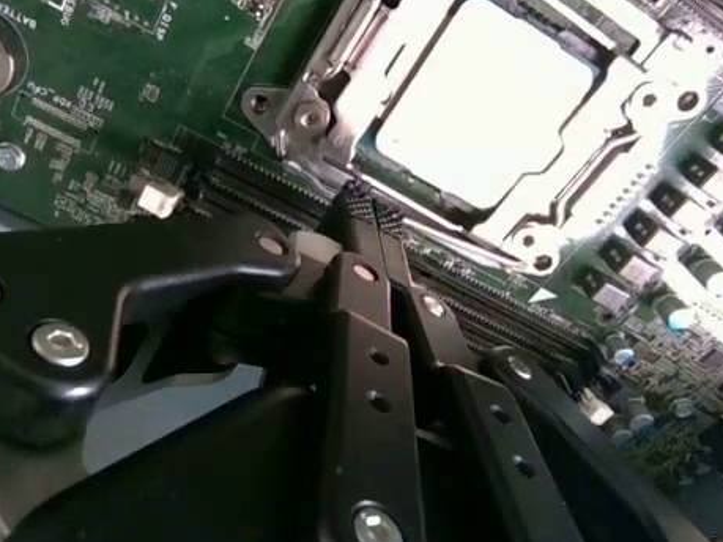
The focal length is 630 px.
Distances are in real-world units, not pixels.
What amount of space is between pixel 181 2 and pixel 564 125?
0.322ft

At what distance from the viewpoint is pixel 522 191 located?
0.556 feet

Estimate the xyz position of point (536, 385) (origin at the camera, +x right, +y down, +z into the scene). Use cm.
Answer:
(3.1, 2.1, 11.6)

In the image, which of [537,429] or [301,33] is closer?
[537,429]

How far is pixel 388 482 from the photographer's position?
0.229 feet

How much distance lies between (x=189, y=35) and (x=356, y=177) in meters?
0.055

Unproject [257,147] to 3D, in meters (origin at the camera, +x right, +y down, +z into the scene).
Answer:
(-0.028, -0.033, 0.165)

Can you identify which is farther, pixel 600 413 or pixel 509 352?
pixel 600 413

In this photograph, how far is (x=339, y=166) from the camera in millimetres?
165

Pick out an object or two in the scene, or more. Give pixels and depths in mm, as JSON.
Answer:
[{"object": "motherboard", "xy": [92, 38], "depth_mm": 147}]

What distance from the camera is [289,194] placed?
0.171m

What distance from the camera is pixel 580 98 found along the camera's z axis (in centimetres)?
15.7

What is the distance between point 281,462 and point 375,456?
0.038 feet

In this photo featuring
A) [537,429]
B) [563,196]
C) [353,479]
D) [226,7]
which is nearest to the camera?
[353,479]

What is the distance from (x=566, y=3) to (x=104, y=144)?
120 mm

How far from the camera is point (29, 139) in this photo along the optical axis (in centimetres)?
15.9

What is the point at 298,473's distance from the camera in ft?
0.243

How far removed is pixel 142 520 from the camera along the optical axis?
5.9 cm
